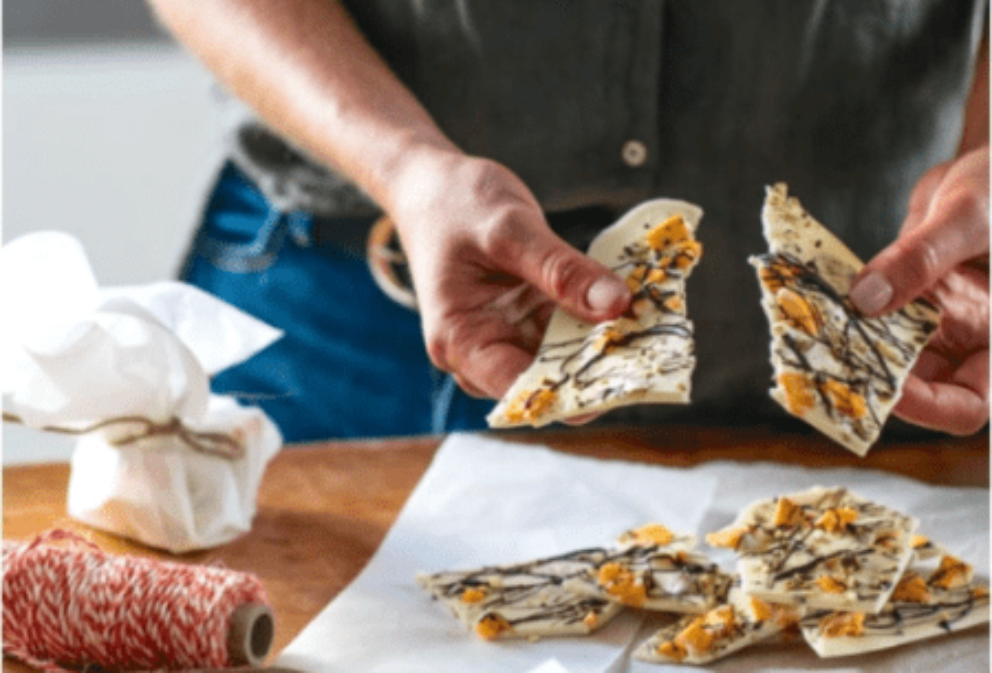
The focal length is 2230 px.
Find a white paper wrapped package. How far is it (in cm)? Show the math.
Location: (175, 482)
Edges: (69, 504), (276, 451)
Apparent size = sqrt((276 - 69)**2 + (504 - 451)**2) = 214 px
Actual size ~ 9.8 cm
Distance from the camera = focal length * actual size / apparent size = 2230 * 9.8 / 214 = 102.1 cm
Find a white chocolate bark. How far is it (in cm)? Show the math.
Location: (829, 329)
Edges: (770, 188), (876, 440)
Apparent size = sqrt((876 - 770)**2 + (440 - 188)**2) = 273 px
Actual size ~ 11.5 cm
Distance from the camera = focal length * actual size / apparent size = 2230 * 11.5 / 273 = 93.9 cm
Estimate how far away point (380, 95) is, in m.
1.069
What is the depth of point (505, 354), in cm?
97.0
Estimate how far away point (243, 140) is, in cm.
115.5
